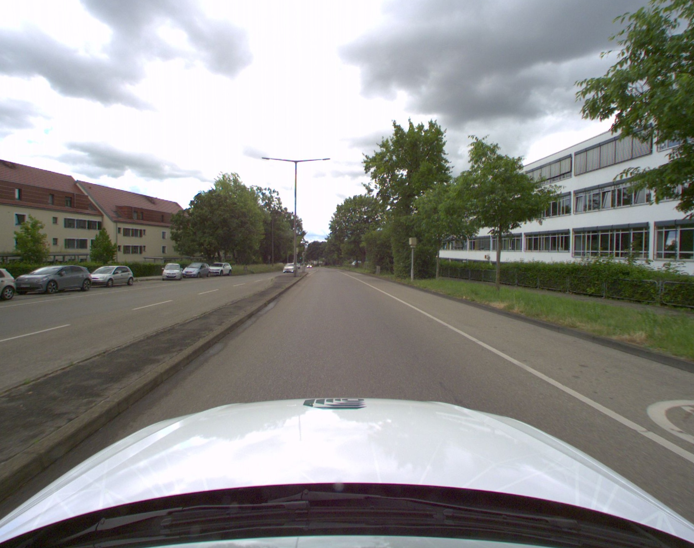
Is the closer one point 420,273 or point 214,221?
point 420,273

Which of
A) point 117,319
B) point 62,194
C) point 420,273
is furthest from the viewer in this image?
point 62,194

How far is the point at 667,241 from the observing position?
113ft

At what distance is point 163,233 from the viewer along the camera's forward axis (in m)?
68.9

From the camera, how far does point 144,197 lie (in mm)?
70717

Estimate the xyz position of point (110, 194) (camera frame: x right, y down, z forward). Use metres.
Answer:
(-40.28, -13.36, 60.55)

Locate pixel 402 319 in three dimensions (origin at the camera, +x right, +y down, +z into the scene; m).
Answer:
(1.42, 1.16, 9.84)

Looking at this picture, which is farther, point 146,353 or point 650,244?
point 650,244

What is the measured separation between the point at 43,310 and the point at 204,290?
895cm

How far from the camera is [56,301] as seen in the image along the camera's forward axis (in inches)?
610

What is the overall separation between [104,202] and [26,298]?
47.4 m

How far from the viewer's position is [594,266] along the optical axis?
1741 centimetres

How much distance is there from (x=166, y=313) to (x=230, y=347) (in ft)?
18.8

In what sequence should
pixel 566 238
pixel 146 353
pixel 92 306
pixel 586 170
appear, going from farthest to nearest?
pixel 566 238 → pixel 586 170 → pixel 92 306 → pixel 146 353

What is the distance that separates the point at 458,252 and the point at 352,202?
21450mm

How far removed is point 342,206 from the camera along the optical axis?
6964 cm

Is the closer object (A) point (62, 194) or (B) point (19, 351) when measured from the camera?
(B) point (19, 351)

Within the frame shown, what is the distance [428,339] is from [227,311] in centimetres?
616

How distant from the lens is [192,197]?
153 ft

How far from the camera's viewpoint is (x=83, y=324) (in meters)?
9.46

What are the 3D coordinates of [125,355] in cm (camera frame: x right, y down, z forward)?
(-347, 125, 569)

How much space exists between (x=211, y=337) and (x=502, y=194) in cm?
1201

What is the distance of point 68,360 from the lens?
5838 mm
